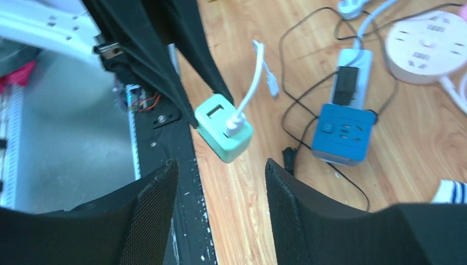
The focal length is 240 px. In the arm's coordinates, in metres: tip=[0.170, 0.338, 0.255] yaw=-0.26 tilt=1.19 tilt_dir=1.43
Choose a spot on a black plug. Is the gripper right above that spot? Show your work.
Black plug: at (289, 153)
Going straight down, the gripper lands at: (272, 188)
Error right in the image ≈ 0.030 m
Error up in the image ≈ 0.052 m
Image right, in the arm's axes = (cos(yaw), sin(yaw)) = (cos(-0.26), sin(-0.26)) = (0.966, -0.257)
Image up, in the arm's axes = (-sin(yaw), cos(yaw)) = (0.257, 0.966)
Move = error right * image right + error up * image up = 0.030 * (0.966, -0.257) + 0.052 * (0.257, 0.966) = (0.042, 0.043) m
New position = tip + move = (0.170, 0.338) + (0.042, 0.043) = (0.212, 0.381) m
Length of the move = sqrt(0.042^2 + 0.043^2) = 0.060 m
Lined up (within 0.02 m)? 0.060 >= 0.02, so no
